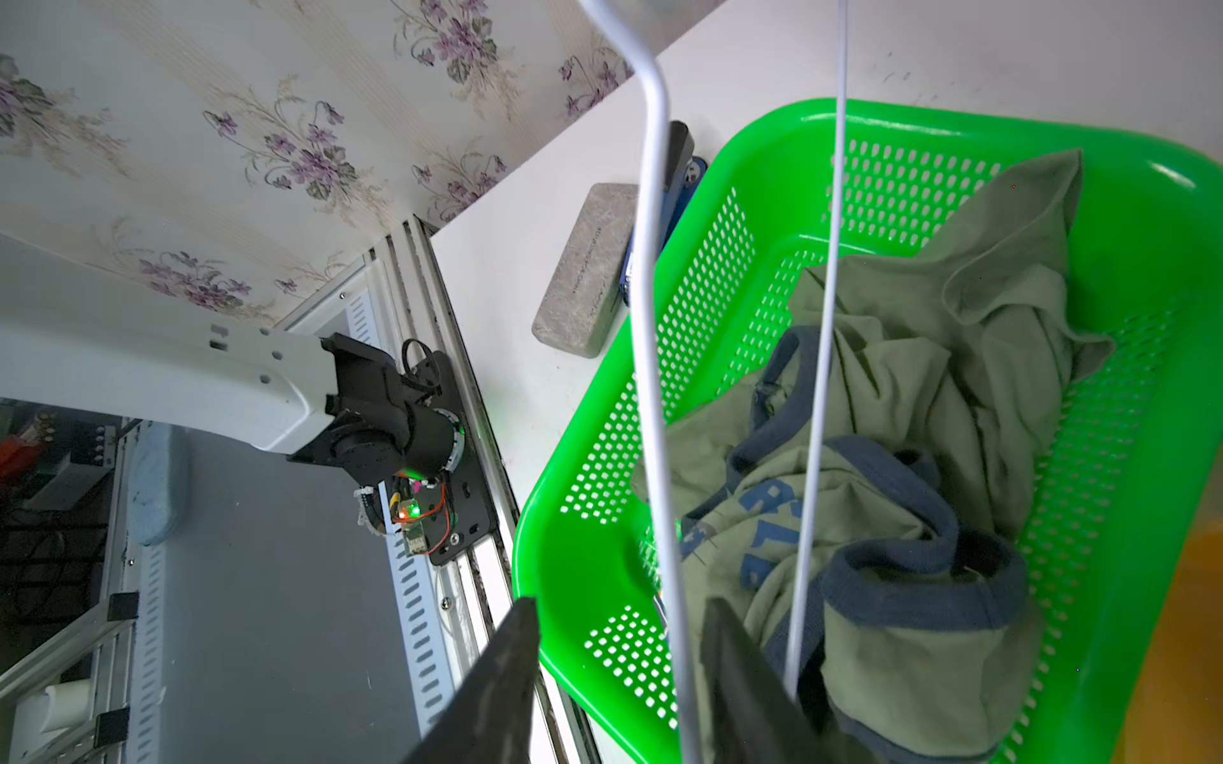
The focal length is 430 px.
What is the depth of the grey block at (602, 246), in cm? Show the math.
Actual size: about 16.1 cm
Endpoints: (561, 350), (627, 184)
Size in the image = sqrt((627 - 561)^2 + (350 - 184)^2) = 179 px
Depth = focal length * actual size / size in the image = 430 * 16.1 / 179 = 38.7 cm
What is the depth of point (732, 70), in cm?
45.2
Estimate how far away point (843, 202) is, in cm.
32.1
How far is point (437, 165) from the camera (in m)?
0.543
